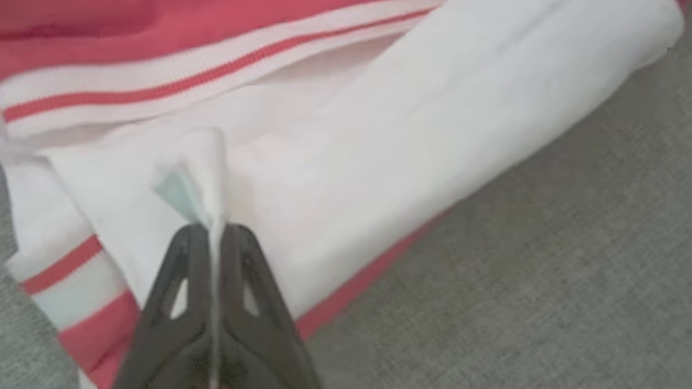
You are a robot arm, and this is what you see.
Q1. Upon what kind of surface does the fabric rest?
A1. The fabric rests on a grey, textured surface.

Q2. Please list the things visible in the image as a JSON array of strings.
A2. ["red and white garment", "dark gripper", "grey textured surface"]

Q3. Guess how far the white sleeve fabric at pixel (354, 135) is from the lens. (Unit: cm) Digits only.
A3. 12.7

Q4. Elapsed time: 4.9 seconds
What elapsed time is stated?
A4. The stated elapsed time is 4.9 seconds.

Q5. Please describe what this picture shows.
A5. A dark gripper holds a pinched fold of white fabric belonging to a red and white striped garment, which lies on a grey textured surface.

